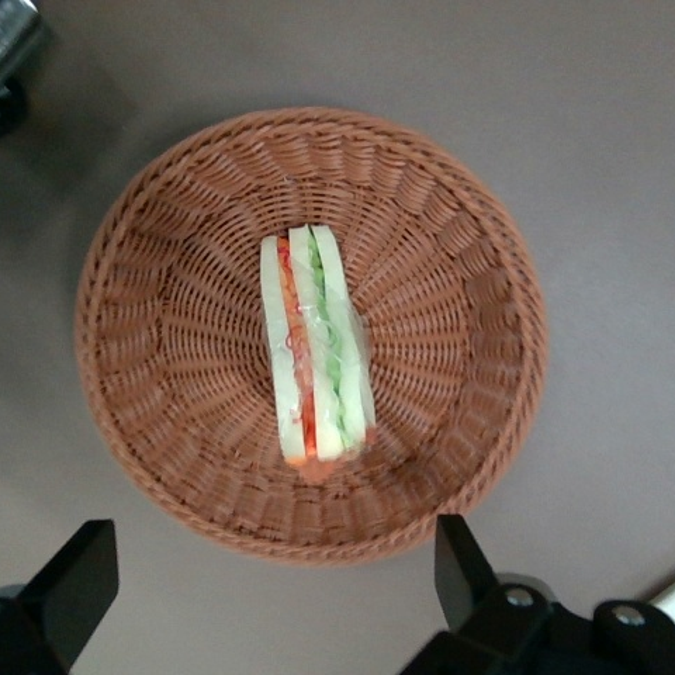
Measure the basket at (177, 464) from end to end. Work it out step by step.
Physical size ≈ 29.4 cm
Edge pixels: (92, 409), (531, 263)
Size in pixels = √((531 − 92)² + (409 − 263)²) = 463 px
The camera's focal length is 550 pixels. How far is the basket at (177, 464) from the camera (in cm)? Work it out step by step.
Distance from the camera = focal length × physical size ÷ size in pixels = 550 × 29.4 ÷ 463 = 34.9 cm
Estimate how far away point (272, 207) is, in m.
0.365
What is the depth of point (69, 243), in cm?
38.4
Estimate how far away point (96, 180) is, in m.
0.373
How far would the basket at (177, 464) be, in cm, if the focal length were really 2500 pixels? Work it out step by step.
Distance from the camera = focal length × physical size ÷ size in pixels = 2500 × 29.4 ÷ 463 = 158.7 cm
